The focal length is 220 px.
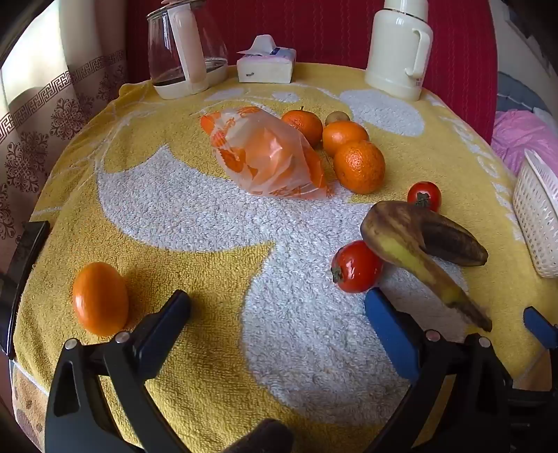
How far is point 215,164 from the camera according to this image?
0.172 m

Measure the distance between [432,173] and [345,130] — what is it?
106 mm

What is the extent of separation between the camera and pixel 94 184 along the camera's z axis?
6.49 inches

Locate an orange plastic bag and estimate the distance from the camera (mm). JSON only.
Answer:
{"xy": [268, 155], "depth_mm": 100}

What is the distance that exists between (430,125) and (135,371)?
0.388 m

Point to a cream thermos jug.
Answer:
(401, 52)

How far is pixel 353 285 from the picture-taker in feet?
0.323

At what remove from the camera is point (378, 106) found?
0.247 metres

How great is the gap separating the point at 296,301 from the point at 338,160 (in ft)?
0.313

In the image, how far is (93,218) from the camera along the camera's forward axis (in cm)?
14.2

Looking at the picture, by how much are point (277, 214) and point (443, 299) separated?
0.362ft

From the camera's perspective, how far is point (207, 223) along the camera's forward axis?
0.138 metres

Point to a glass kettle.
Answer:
(181, 49)

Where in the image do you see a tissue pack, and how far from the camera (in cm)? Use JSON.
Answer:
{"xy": [266, 62], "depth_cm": 26.9}

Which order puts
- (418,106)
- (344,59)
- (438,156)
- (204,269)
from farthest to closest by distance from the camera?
(344,59)
(418,106)
(438,156)
(204,269)

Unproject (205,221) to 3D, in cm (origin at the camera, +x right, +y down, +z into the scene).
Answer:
(-4.8, -0.5, 13.9)

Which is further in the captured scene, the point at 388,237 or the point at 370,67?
the point at 370,67

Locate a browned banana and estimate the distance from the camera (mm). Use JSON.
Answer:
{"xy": [418, 244], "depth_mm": 67}

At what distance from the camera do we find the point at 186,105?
0.829ft

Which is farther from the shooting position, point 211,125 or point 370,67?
point 370,67

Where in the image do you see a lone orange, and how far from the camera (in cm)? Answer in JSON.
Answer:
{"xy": [100, 298], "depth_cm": 7.6}

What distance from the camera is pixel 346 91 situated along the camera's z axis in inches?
10.95

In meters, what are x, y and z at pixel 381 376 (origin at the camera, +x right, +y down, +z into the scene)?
(0.052, 0.073, 0.079)
